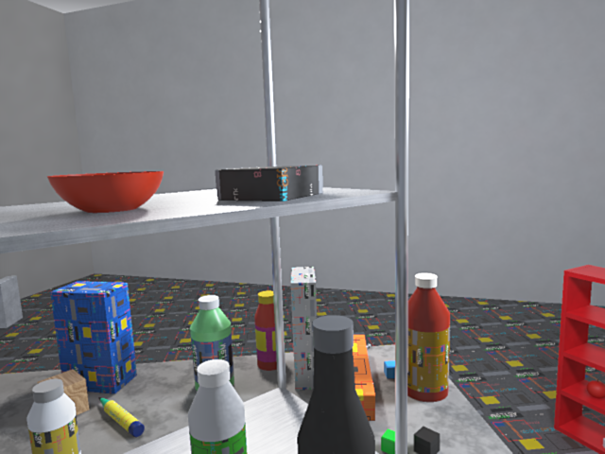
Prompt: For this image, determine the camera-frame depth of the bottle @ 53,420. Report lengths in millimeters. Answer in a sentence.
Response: Relative to the camera, the bottle @ 53,420 sits at a depth of 474 millimetres.

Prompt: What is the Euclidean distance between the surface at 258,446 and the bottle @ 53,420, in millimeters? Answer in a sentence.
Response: The segment joining the surface at 258,446 and the bottle @ 53,420 has a length of 234 millimetres.

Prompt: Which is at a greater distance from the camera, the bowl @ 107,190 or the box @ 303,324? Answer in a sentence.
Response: Between the box @ 303,324 and the bowl @ 107,190, the one that lies farther from the camera is the box.

